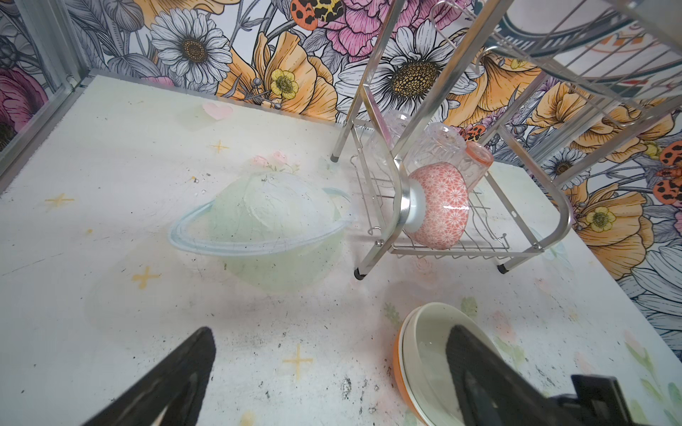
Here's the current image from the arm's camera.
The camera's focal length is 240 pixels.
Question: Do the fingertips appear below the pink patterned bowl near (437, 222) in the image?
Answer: Yes.

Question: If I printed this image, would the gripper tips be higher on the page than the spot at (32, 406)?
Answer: Yes.

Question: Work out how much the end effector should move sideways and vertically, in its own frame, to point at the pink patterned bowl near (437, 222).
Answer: Right: 0.132 m, down: 0.063 m.

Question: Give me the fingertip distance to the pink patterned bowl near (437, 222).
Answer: 0.241 m.

